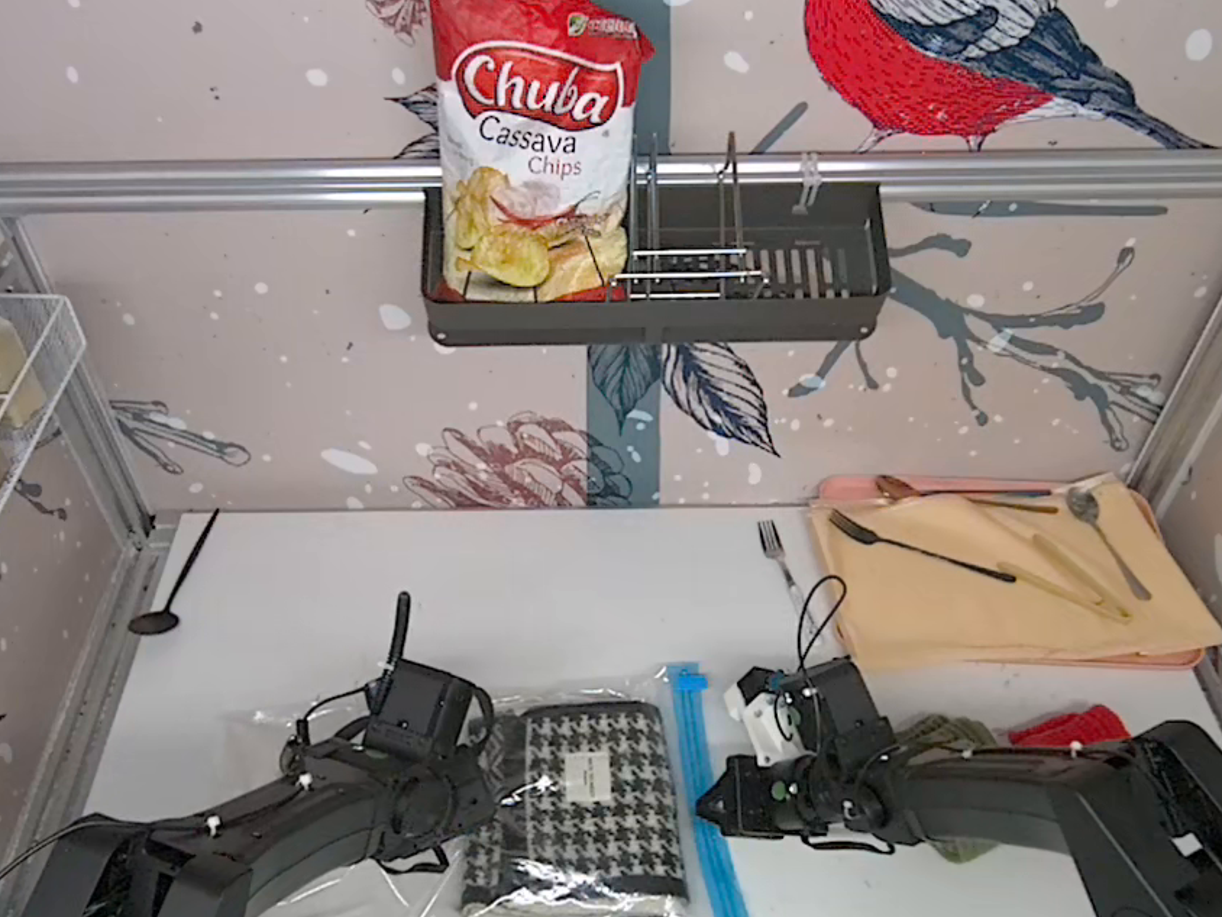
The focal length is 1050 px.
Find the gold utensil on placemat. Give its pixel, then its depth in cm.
(1092, 593), 115.2 cm
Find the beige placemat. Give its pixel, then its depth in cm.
(1069, 568), 117.2 cm
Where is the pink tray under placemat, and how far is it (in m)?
(830, 496), 1.254 m
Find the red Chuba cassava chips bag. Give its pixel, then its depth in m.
(533, 83), 0.797 m
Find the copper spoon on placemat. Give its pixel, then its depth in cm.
(891, 488), 124.2 cm
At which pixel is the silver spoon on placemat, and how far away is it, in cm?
(1083, 503), 122.9 cm
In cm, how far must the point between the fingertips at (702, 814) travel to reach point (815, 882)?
11.9
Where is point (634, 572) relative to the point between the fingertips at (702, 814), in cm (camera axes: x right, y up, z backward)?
-5.3, 23.1, -21.5
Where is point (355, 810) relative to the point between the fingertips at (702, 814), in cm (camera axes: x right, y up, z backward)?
-25.1, 7.2, 33.8
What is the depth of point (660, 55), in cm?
91.3
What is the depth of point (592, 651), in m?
1.093
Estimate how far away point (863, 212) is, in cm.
95.3
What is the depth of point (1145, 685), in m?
1.088
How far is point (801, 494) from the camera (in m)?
1.264
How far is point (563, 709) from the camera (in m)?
1.020
